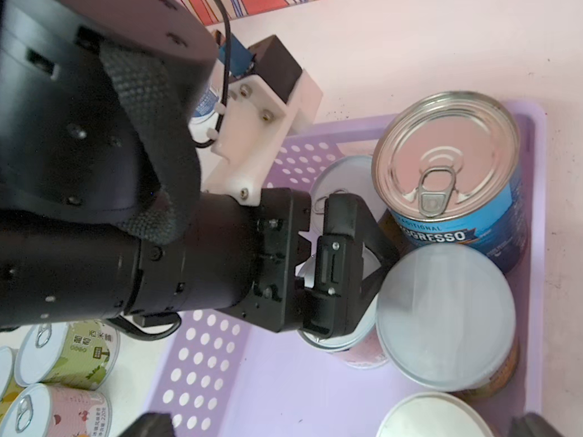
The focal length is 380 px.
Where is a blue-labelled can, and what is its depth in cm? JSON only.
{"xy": [449, 149], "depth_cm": 22.8}
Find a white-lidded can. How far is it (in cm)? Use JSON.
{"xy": [445, 308], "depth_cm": 20.9}
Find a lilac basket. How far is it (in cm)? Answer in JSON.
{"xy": [277, 414], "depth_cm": 31.7}
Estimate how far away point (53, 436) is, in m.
0.34
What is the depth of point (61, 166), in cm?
11.0
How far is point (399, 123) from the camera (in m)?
0.25
